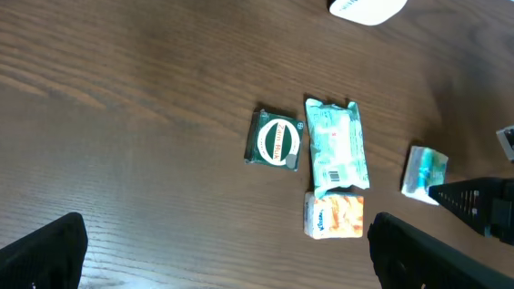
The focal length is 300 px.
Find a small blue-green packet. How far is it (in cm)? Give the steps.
Location: (337, 150)
Edge pixels: (332, 105), (342, 187)
Span in the image = sqrt((342 - 332)^2 + (187 - 105)^2) = 83 px
Actual span ≈ 10.6 cm
Depth = focal length * actual span / span in the image = 300 * 10.6 / 83 = 38.3 cm
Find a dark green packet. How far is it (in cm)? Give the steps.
Location: (276, 130)
Edge pixels: (248, 135), (300, 144)
Span in the image = sqrt((300 - 248)^2 + (144 - 135)^2) = 53 px
Actual span ≈ 6.5 cm
Depth = focal length * actual span / span in the image = 300 * 6.5 / 53 = 36.8 cm
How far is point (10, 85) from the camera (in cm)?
30.0
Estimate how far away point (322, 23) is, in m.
0.414
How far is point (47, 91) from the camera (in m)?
0.310
